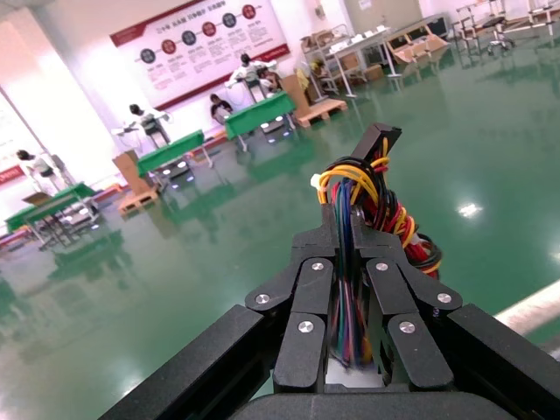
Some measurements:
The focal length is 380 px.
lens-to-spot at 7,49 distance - 6.0 m
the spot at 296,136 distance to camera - 6.0 m
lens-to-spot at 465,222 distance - 2.1 m
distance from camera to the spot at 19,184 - 6.5 m
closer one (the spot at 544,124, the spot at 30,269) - the spot at 544,124
